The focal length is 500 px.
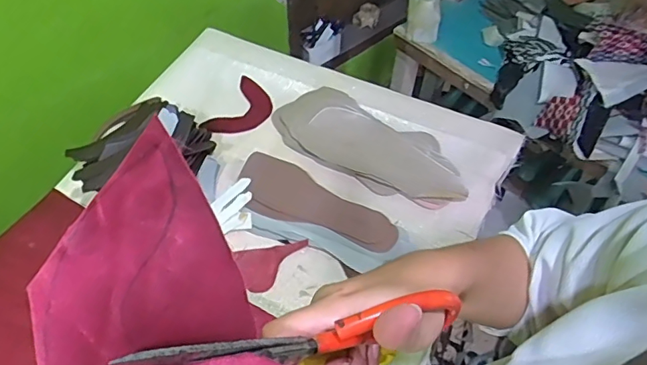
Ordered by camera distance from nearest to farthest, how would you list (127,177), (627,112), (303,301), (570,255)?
(127,177), (570,255), (303,301), (627,112)

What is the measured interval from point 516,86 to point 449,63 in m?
0.17

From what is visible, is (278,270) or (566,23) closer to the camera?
(278,270)

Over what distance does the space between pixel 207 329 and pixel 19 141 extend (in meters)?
1.11

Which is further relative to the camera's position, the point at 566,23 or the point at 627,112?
the point at 566,23

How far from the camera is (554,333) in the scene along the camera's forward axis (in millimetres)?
318

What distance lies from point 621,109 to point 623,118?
0.02 meters

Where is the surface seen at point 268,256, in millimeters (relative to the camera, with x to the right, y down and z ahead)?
(-76, 103, 699)

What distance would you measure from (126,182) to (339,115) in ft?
2.00

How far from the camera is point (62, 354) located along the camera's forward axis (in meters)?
0.19

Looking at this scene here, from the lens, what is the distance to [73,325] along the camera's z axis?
196 mm

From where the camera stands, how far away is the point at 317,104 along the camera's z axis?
82.3 centimetres

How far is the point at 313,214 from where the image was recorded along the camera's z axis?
72.4 cm

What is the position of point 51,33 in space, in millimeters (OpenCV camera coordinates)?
(-575, -314, 1065)

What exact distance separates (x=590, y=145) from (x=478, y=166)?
30.8 cm

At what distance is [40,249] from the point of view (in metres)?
0.70

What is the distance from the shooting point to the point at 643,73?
3.195 feet

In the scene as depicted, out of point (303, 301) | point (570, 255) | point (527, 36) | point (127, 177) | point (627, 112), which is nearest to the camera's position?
point (127, 177)

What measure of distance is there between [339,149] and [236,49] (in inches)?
12.18

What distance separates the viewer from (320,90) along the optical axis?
2.783 feet

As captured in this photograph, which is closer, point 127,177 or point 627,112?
point 127,177

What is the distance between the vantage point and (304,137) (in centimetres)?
79.9

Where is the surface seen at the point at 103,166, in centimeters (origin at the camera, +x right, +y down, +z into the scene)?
(-30.5, -2.3, 69.8)
